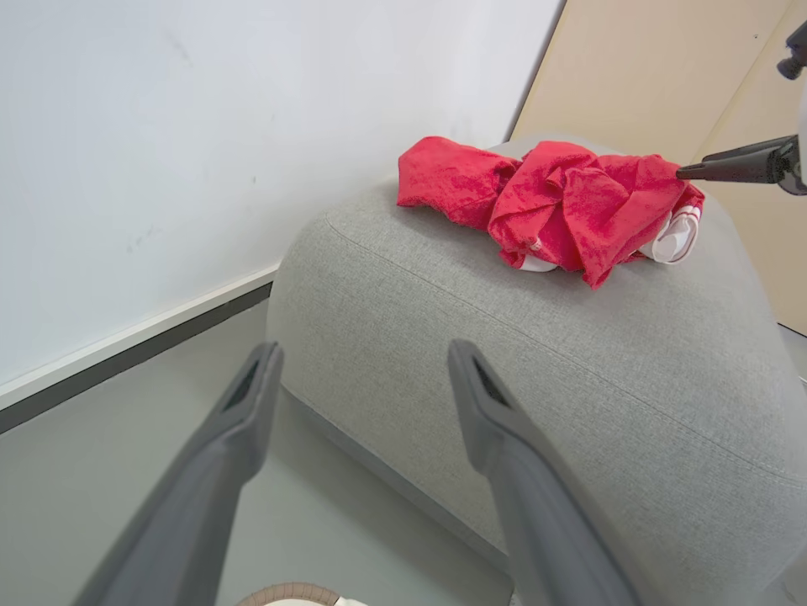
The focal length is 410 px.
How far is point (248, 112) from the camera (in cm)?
57.0
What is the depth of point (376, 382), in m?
0.428
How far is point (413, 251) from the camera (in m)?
0.408
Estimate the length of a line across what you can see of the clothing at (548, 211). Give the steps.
True size ≈ 29.9 cm
Edge pixels: (399, 190), (696, 232)
Size in the image = sqrt((696 - 399)^2 + (232 - 190)^2) = 300 px
